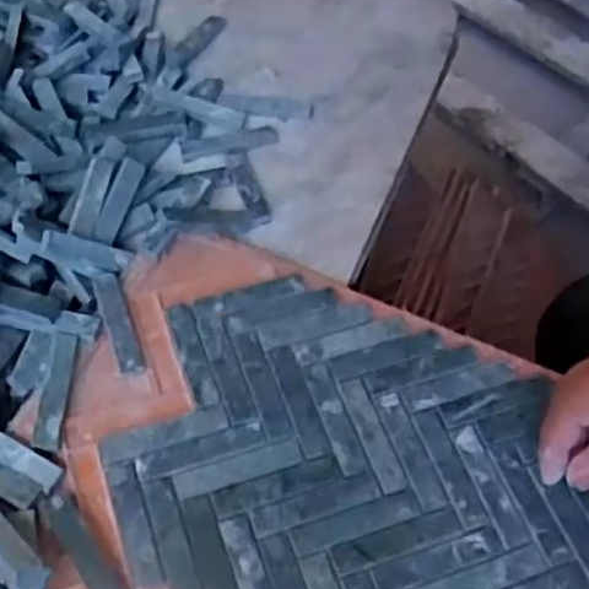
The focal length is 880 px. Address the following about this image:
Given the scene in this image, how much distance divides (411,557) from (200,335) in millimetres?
155

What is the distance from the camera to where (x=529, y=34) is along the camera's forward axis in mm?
1224

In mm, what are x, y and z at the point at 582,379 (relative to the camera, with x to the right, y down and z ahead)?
(132, 39, 406)

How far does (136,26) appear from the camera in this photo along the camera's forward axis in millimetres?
630

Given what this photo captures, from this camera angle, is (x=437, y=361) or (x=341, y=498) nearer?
(x=341, y=498)

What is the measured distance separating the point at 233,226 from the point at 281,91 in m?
0.128

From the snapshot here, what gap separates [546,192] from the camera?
1.086 meters

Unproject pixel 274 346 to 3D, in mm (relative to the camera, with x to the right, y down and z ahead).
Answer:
(-11, 27, 464)

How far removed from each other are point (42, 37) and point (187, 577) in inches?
14.92

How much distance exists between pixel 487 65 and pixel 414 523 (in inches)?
34.75

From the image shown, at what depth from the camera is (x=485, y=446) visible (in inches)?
17.37

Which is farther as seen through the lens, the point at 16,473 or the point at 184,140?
the point at 184,140

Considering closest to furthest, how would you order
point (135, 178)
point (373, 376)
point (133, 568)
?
point (133, 568) < point (373, 376) < point (135, 178)

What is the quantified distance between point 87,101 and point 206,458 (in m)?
0.268

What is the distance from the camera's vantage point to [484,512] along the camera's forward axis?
0.422 meters

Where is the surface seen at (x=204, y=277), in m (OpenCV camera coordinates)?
(-0.050, -0.009, 0.487)

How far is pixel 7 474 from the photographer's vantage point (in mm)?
416

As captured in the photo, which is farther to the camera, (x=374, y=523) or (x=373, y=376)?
(x=373, y=376)

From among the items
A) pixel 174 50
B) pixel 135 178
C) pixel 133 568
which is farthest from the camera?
pixel 174 50

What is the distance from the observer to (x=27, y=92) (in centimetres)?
54.1

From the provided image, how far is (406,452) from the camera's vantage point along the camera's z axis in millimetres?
437

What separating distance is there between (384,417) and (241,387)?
74 mm

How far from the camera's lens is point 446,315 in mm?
743
